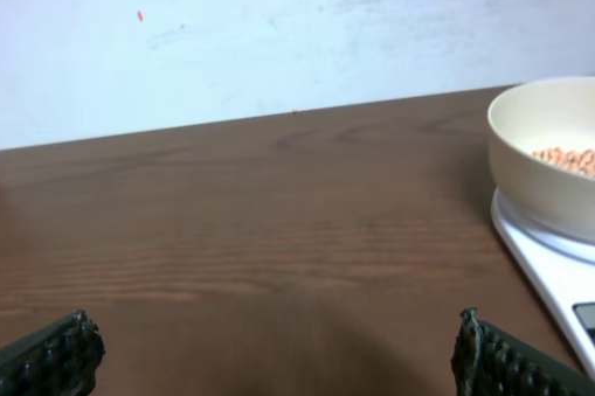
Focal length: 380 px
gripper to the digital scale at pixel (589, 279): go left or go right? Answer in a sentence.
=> To line up with the digital scale at pixel (589, 279), the gripper must shift right.
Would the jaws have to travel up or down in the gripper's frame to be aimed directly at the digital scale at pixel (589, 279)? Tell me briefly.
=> You'd move down.
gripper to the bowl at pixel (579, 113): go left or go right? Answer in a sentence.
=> To line up with the bowl at pixel (579, 113), the gripper must shift right.
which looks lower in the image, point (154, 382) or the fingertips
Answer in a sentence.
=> In the image, point (154, 382) appears lower than the fingertips.
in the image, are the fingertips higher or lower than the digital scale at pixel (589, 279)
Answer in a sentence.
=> The fingertips are lower in the image.
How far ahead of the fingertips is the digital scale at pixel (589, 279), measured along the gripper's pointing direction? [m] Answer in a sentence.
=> Ignoring sideways offset, the digital scale at pixel (589, 279) is ahead of the fingertips along the gripper's axis by 0.138 m.
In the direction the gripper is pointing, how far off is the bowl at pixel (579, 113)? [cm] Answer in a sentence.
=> The fingertips would draw even with the bowl at pixel (579, 113) after a forward move of 25.7 cm.
